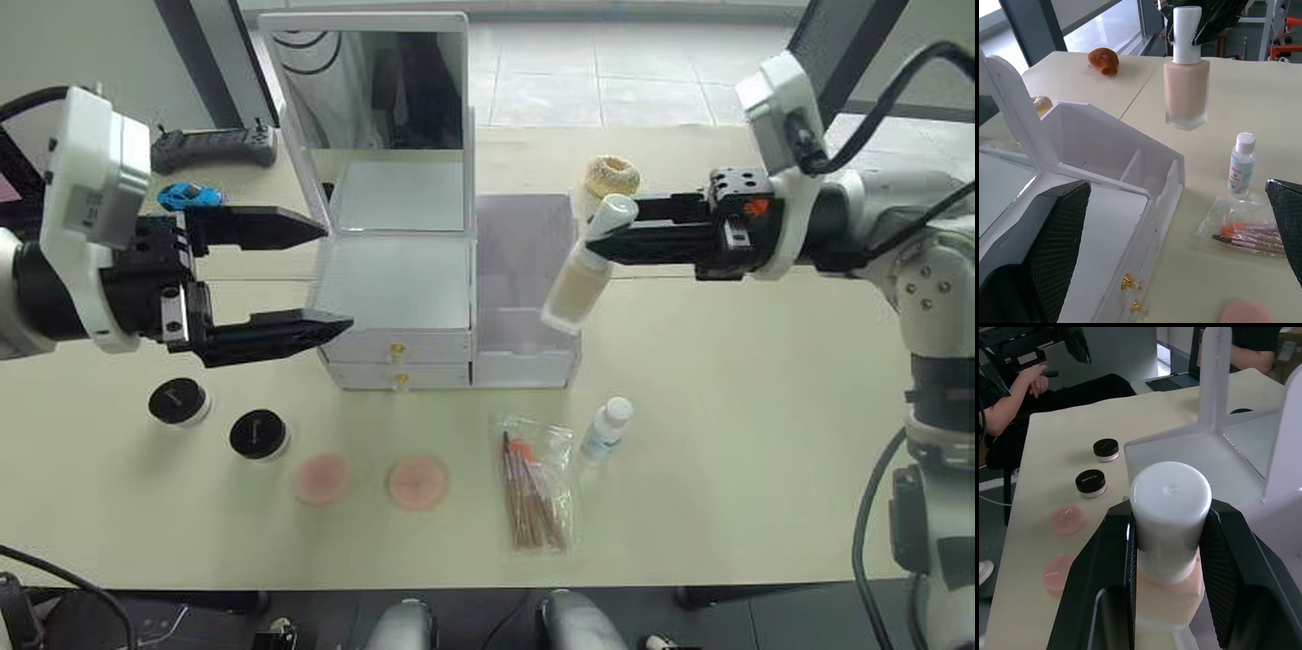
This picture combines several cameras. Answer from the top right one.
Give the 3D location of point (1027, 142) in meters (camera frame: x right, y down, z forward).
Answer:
(-0.107, -0.018, 0.258)

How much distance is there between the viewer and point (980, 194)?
0.24 meters

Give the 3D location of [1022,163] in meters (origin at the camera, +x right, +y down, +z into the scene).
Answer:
(-0.119, 0.002, 0.274)

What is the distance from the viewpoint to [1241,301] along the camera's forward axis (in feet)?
0.93

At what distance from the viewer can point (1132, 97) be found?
2.082 ft

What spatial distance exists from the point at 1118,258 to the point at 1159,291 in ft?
0.41

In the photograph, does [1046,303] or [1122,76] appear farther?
[1122,76]

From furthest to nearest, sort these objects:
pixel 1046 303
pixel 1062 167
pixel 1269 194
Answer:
pixel 1062 167 → pixel 1269 194 → pixel 1046 303

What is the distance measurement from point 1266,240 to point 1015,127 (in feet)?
1.01

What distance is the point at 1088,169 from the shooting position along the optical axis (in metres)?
0.42

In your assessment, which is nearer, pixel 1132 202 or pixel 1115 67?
pixel 1132 202

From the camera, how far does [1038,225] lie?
0.218 feet

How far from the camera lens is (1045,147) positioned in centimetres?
26.7

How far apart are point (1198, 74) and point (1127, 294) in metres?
0.21

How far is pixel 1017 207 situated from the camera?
265mm

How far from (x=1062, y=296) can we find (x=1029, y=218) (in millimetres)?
24

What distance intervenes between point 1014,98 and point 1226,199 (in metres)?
0.30

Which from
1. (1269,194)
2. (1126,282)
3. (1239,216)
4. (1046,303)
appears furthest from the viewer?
(1239,216)

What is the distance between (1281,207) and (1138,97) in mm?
572

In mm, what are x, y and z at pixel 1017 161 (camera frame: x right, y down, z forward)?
(-122, 0, 270)

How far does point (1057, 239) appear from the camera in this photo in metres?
0.07

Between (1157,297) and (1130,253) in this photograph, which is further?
(1157,297)

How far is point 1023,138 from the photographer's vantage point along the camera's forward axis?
25.4cm
